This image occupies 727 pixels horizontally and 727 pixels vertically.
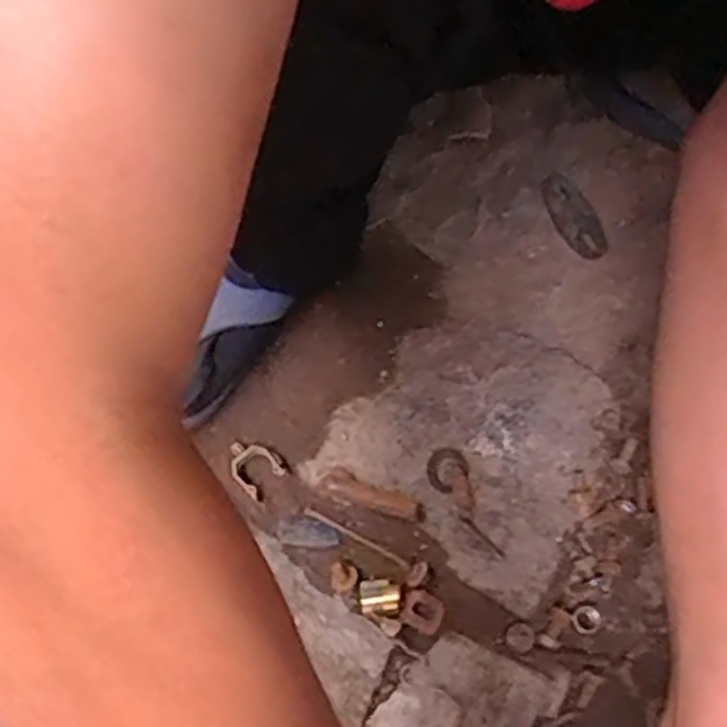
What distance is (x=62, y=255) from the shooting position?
0.417 feet

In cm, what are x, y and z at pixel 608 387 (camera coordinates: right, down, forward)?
(16.2, 1.6, 56.2)

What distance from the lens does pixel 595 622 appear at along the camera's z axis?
51.5 centimetres

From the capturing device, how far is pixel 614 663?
1.674 feet

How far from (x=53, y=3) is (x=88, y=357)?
5.2 cm

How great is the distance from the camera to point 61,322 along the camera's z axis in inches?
5.16

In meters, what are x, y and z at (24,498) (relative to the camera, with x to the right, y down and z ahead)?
(-0.055, 0.022, 0.138)

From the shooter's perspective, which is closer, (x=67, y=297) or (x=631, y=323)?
(x=67, y=297)

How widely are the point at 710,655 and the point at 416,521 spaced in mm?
209

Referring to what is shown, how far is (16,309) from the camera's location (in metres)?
0.128

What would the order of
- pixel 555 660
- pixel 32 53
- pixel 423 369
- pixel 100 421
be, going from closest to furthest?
1. pixel 32 53
2. pixel 100 421
3. pixel 555 660
4. pixel 423 369

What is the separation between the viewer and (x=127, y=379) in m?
0.141

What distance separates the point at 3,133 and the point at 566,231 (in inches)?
20.61

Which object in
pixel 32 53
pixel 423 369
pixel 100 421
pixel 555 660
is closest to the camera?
pixel 32 53

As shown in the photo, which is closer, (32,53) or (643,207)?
(32,53)

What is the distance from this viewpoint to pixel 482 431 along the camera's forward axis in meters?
0.548

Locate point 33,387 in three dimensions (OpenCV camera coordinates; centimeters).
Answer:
(-5.2, 0.4, 13.3)

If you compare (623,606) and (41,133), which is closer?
(41,133)

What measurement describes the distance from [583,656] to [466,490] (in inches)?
4.74

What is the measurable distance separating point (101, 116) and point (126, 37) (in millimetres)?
12

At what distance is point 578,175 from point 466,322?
140mm

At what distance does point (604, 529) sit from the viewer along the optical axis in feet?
1.751

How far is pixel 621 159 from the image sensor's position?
0.614 metres
